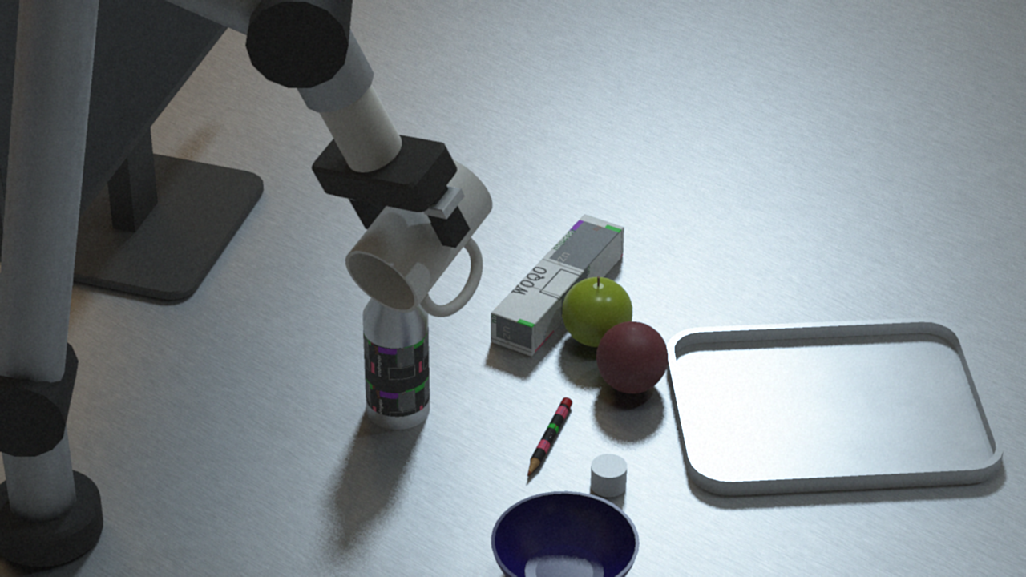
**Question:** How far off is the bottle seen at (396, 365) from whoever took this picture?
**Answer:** About 2.23 m

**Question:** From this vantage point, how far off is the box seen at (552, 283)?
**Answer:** About 2.40 m

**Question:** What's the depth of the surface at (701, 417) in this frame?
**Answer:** About 2.29 m

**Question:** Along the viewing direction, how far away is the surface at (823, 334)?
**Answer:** About 2.38 m

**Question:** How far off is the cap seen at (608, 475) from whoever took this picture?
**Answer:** About 2.20 m

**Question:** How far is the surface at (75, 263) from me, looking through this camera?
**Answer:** About 2.46 m

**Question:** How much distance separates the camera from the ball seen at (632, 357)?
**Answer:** About 2.28 m

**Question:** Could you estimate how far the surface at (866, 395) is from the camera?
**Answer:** About 2.32 m

